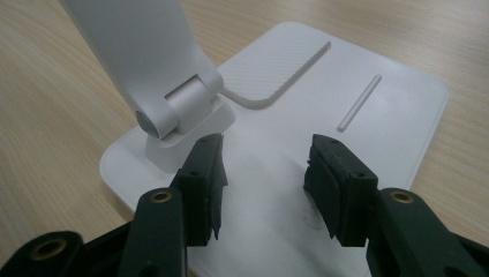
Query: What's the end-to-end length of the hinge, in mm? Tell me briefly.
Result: 33 millimetres.
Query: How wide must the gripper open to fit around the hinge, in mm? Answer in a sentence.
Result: I'd put it at 18 millimetres.
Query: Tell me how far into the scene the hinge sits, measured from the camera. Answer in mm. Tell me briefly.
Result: 100 millimetres from the camera.
